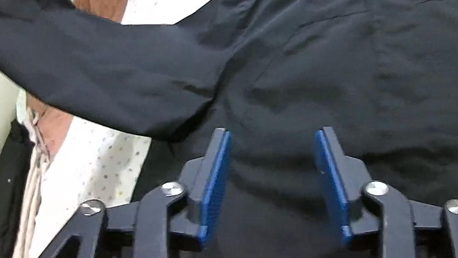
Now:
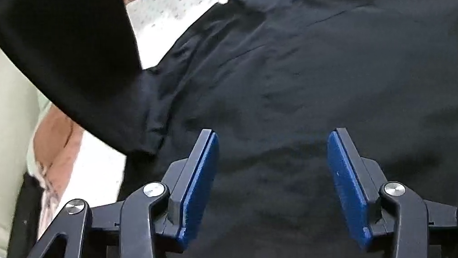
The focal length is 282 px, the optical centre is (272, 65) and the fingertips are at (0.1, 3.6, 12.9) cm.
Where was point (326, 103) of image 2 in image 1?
out of view
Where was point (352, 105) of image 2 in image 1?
out of view
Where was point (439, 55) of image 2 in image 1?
out of view
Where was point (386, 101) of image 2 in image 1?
out of view
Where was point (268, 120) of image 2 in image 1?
[385, 108]
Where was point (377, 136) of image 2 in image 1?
out of view
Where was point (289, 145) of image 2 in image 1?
[424, 144]
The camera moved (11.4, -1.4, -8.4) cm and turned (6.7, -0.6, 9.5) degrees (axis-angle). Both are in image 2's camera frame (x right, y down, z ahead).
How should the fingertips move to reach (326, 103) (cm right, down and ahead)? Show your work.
In image 1: out of view, so can't triangulate
Depth by eye ≈ 28.0 cm
Right of the camera = (x − centre x) × depth / focal length = (326 − 272) × 28.0 / 282 = 5.4 cm
Down from the camera = (y − centre y) × depth / focal length = (103 − 65) × 28.0 / 282 = 3.8 cm
From the fingertips = (right, down, depth) − fingertips = (5.4, 3.8, 28.0) − (0.1, 3.6, 12.9) = (5.3, 0.2, 15.1) cm
Would closing now pinch that exact spot? no
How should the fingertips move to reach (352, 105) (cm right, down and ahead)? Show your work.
In image 1: out of view, so can't triangulate
Depth by eye ≈ 26.1 cm
Right of the camera ≈ 7.7 cm
Down from the camera ≈ 3.8 cm
From the fingertips = (right, down, depth) − fingertips = (7.7, 3.8, 26.1) − (0.1, 3.6, 12.9) = (7.6, 0.2, 13.2) cm
Would closing now pinch that exact spot? no
